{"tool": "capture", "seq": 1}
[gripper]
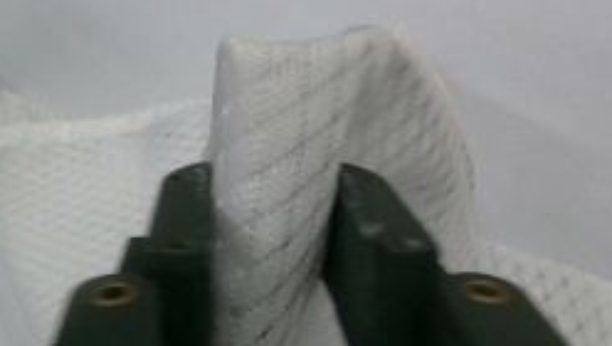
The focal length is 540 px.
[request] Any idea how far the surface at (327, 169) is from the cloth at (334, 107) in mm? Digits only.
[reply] 13
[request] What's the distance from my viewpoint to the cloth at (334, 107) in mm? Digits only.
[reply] 104
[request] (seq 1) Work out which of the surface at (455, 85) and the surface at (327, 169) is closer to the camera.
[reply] surface at (327, 169)
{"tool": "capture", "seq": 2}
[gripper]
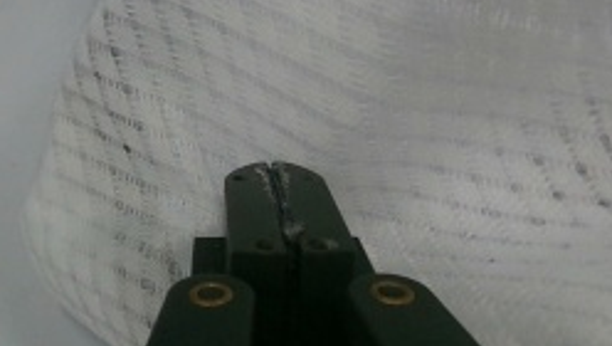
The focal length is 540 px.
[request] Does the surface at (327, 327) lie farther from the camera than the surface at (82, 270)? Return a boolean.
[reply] False
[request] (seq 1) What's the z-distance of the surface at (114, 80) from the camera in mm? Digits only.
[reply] 263
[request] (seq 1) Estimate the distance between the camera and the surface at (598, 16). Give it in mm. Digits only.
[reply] 239
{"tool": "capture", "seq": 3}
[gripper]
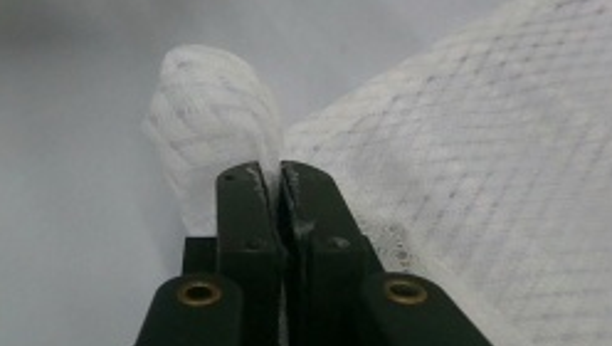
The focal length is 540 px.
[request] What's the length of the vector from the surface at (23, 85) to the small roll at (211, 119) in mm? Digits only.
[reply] 119
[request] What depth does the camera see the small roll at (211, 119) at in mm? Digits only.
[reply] 125
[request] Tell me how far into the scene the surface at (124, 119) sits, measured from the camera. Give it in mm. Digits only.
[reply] 190
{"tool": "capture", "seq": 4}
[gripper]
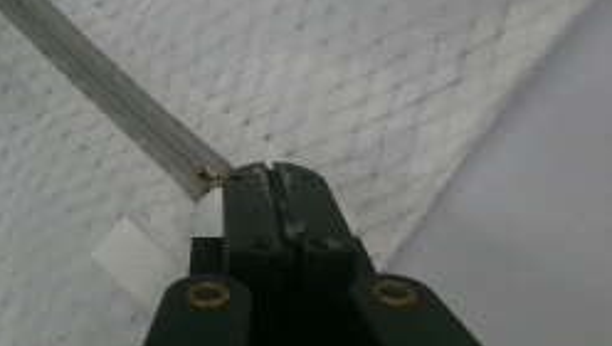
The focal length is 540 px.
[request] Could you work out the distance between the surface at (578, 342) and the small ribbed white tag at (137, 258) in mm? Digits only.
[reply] 92
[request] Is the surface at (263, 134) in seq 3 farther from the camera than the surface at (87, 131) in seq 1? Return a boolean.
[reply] False
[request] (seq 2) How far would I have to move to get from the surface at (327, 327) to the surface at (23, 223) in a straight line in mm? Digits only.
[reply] 97
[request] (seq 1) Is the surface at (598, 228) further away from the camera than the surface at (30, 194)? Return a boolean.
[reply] False
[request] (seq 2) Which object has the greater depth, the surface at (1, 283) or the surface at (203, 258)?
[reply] surface at (1, 283)
